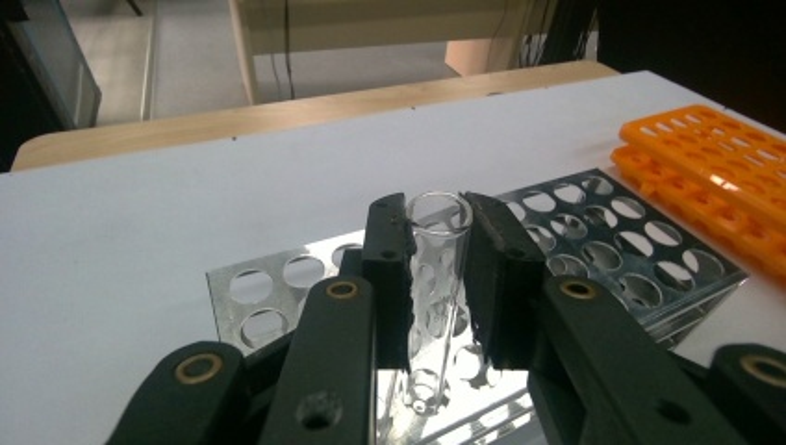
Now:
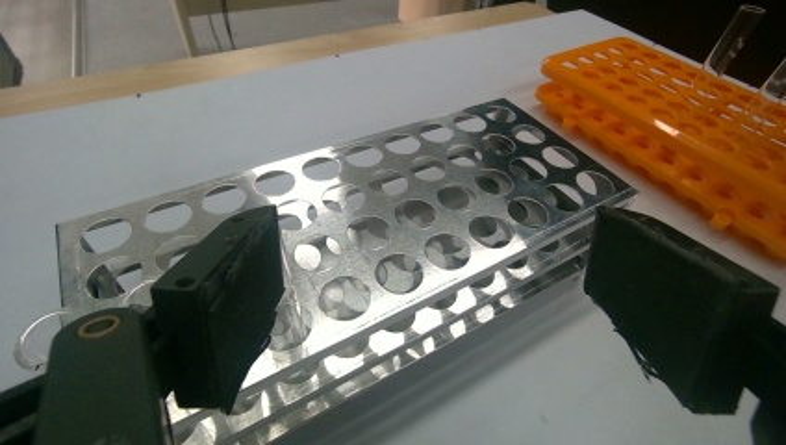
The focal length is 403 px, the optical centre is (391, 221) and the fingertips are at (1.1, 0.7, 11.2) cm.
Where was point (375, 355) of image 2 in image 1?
[484, 428]
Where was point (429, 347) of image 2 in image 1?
[527, 418]
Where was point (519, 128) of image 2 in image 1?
[617, 201]
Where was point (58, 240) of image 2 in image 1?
[210, 288]
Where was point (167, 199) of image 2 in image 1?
[302, 253]
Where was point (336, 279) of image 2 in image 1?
[466, 346]
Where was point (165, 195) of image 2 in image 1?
[300, 249]
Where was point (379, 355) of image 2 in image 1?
[487, 427]
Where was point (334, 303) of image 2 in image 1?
[466, 371]
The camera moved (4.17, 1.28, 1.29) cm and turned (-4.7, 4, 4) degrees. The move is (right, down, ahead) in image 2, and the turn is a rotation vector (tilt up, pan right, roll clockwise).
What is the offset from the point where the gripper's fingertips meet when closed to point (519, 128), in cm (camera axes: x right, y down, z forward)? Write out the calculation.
In image 1: (617, 201)
Lens distortion: small
Without the rotation = (617, 201) rotated by (4.7, -4, -4) degrees = (580, 155)
Shift in x = 580 - 519 = 61 px
Pixels from centre = 580 - 391 = 189 px
Depth = (focal length * move right - pixels from centre * move ahead) / shift = (403 * 4.17 - 189 * 1.29) / 61 = (1680.51 - 243.81) / 61 = 1436.7 / 61 = 23.6 cm
Right of the camera = (x - centre x) * depth / focal length = (519 - 391) * 23.6 / 403 = 7.5 cm
Down from the camera = (y - centre y) * depth / focal length = (128 - 221) * 23.6 / 403 = -5.4 cm
From the fingertips = (right, down, depth) - fingertips = (7.5, -5.4, 23.6) - (1.1, 0.7, 11.2) = (6.4, -6.1, 12.4) cm
Between the fingers? no
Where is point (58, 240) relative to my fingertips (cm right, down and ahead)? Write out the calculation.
In image 1: (210, 288)
Lens distortion: small
Without the rotation = (210, 288) rotated by (4.7, -4, -4) degrees = (182, 270)
Shift in x = 182 - 58 = 124 px
Pixels from centre = 182 - 391 = -209 px
Depth = (focal length * move right - pixels from centre * move ahead) / shift = (403 * 4.17 - (-209) * 1.29) / 124 = (1680.51 - (-269.61)) / 124 = 1950.12 / 124 = 15.7 cm
Right of the camera = (x - centre x) * depth / focal length = (58 - 391) * 15.7 / 403 = -13.0 cm
Down from the camera = (y - centre y) * depth / focal length = (240 - 221) * 15.7 / 403 = 0.7 cm
From the fingertips = (right, down, depth) - fingertips = (-13.0, 0.7, 15.7) - (1.1, 0.7, 11.2) = (-14.1, 0.0, 4.5) cm
Between the fingers? no
